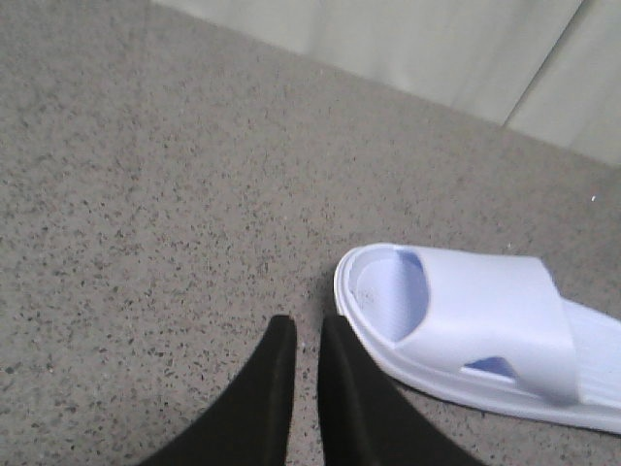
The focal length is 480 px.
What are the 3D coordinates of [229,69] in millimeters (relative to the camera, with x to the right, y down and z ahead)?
(-77, -136, 454)

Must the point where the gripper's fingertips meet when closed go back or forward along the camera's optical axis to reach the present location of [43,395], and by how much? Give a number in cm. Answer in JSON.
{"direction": "forward", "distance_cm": 8.5}

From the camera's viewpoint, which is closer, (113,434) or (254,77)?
(113,434)

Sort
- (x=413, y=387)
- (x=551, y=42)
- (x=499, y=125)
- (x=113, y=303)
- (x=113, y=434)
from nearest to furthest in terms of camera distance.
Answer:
(x=113, y=434)
(x=113, y=303)
(x=413, y=387)
(x=551, y=42)
(x=499, y=125)

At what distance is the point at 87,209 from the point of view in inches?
10.96

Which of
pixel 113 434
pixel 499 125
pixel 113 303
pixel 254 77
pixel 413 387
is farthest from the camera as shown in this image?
pixel 499 125

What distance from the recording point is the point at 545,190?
0.494 m

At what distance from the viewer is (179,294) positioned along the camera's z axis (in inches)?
10.15

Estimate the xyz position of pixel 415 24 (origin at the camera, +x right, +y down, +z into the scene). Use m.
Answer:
(0.113, -0.204, 0.520)

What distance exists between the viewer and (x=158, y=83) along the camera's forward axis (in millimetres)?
395

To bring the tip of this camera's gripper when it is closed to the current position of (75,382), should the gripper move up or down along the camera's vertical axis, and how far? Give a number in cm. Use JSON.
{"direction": "down", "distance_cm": 4.0}

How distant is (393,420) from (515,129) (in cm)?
58.5

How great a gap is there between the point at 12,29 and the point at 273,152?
22.8cm

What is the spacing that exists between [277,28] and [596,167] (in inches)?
16.35

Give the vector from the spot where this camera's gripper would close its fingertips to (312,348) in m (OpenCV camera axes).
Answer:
(0.001, 0.040, 0.146)

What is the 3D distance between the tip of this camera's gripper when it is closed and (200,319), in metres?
0.148

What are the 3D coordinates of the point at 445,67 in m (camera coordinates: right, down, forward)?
(0.153, -0.166, 0.547)

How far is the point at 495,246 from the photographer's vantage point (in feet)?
1.282

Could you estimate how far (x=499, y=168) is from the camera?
49.8 centimetres

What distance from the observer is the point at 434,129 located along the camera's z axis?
1.683 ft

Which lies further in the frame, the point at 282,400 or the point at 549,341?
the point at 549,341

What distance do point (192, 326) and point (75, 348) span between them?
5.4 cm

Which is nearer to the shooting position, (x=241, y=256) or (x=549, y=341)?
(x=549, y=341)

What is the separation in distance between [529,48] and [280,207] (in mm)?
366

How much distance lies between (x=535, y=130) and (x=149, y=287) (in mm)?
511

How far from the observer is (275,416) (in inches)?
2.84

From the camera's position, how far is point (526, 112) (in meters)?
0.575
